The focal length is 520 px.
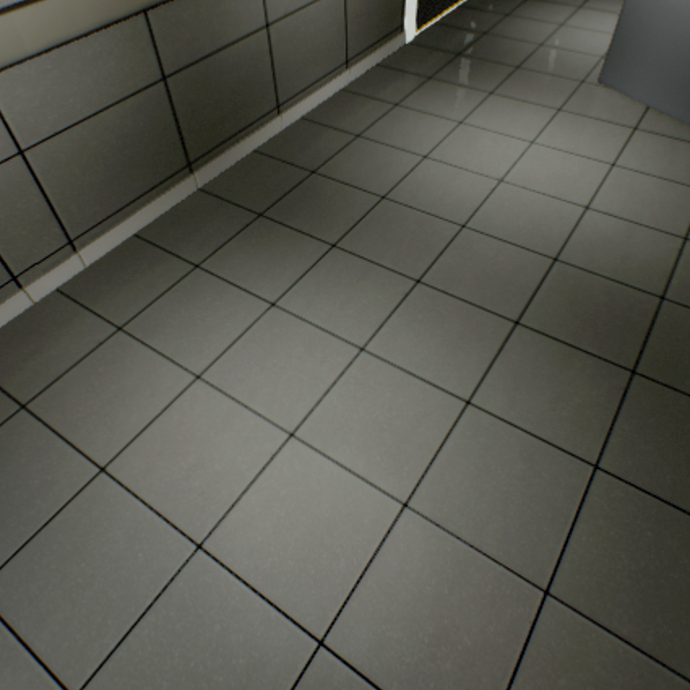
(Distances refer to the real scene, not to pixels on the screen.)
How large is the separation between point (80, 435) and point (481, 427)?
1.56 metres

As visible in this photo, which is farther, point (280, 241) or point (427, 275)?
point (280, 241)

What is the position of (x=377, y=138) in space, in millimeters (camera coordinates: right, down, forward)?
(213, -1361, 3368)

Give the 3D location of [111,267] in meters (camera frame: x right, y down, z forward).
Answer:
(-1.20, -0.41, 2.65)

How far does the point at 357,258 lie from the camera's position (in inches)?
104

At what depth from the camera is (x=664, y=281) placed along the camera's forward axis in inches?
97.2

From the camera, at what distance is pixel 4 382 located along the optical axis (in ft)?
7.25

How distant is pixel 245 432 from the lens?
2.02 m

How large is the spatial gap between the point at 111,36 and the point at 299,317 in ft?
4.93

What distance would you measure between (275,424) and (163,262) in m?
1.17

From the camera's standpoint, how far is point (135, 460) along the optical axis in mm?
1966

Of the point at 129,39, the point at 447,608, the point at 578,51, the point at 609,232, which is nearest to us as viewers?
the point at 447,608

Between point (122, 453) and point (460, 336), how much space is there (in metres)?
1.46

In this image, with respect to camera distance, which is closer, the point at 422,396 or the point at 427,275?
the point at 422,396

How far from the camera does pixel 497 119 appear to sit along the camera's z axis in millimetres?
3481

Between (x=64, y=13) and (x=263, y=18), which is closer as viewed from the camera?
(x=64, y=13)

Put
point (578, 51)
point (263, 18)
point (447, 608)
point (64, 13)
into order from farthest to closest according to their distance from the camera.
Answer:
point (578, 51)
point (263, 18)
point (64, 13)
point (447, 608)

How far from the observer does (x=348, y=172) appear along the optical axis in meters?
3.13

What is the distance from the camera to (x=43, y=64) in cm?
208

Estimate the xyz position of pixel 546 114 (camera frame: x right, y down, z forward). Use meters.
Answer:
(1.38, -1.58, 3.50)

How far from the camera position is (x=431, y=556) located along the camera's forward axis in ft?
5.64

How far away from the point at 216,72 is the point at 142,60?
498mm

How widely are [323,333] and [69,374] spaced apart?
43.6 inches
